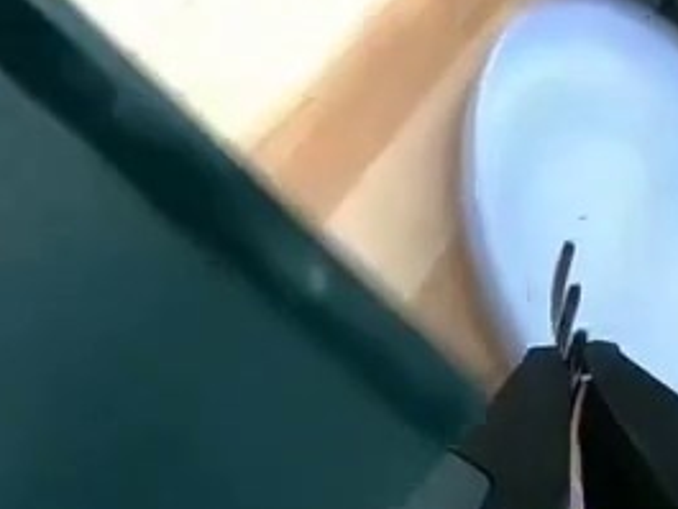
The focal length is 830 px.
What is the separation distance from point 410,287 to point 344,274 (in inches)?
1.77

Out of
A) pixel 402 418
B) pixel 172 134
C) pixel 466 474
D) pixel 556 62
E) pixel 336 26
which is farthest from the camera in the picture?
pixel 556 62

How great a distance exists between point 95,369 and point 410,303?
115mm

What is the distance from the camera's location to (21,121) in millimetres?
256

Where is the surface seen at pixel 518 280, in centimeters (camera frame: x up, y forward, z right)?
(-1.1, 34.3, 7.6)

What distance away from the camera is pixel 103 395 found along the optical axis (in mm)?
244

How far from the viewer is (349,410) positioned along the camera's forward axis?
0.28m

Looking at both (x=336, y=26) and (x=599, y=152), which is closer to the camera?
(x=336, y=26)

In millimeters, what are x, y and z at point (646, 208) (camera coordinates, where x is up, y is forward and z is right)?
(24, 416, 162)

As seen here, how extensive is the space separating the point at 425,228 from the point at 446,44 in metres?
0.10

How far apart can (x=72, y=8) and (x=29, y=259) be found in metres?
0.07

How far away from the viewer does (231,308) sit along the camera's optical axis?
27.2 cm

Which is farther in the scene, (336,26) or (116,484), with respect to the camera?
(336,26)

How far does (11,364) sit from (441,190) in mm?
174

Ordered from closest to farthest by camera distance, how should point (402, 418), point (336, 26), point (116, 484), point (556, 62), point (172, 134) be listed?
point (116, 484) < point (172, 134) < point (402, 418) < point (336, 26) < point (556, 62)

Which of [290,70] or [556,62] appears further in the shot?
[556,62]

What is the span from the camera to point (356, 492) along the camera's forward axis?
0.27 meters

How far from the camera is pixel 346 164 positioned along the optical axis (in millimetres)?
317

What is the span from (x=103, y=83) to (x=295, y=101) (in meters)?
0.08

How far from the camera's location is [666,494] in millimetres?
63

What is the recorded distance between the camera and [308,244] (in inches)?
10.75

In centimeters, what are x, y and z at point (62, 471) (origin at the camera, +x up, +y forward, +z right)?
(-5.6, 23.2, -7.0)

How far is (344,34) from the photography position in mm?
338
